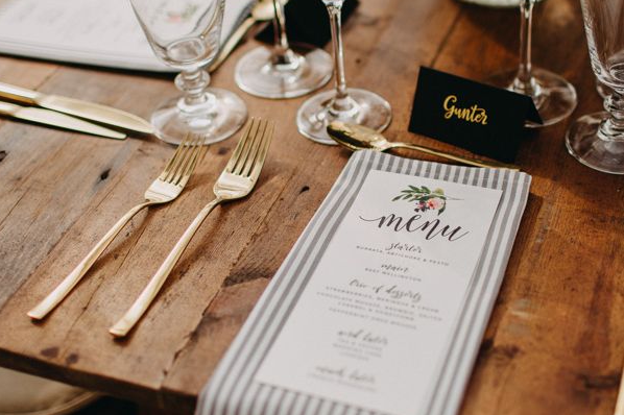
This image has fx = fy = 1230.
Find the distance between the wine glass located at (181, 14) and the camera.

80.2 cm

What's the depth of the gold knife located at (46, 101) in this frame?

87.6 cm

What depth does the camera see the gold fork located at (224, 192) at?

77.4 cm

Where along the depth axis is the gold calligraphy name card located at (471, 114), counting from the camera?

78.0 cm

Depth reading at pixel (33, 13)?

98.9 cm

What's the z-distance of pixel (20, 263) from the camera?

74.7 cm

distance camera pixel (81, 304)

71.3 cm

Depth reading at pixel (500, 217)?

72.4 cm

